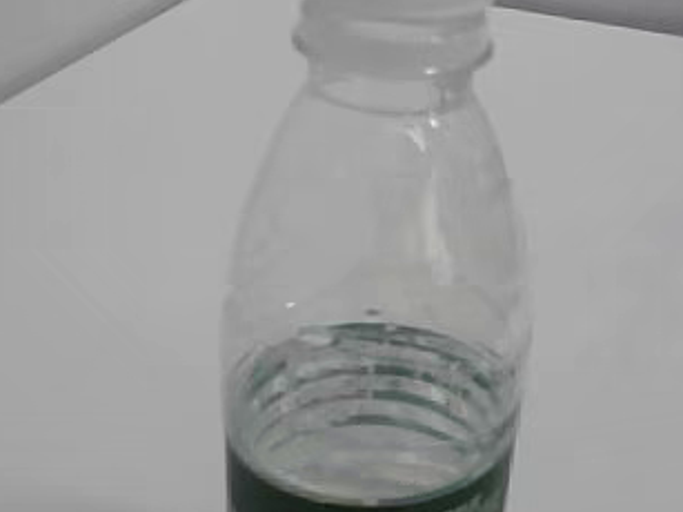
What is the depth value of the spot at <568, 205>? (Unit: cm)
49.1 centimeters
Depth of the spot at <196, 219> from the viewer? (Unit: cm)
46.6 centimeters
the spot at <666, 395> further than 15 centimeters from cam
Yes
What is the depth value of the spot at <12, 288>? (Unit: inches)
16.3 inches
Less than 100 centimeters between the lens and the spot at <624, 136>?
Yes
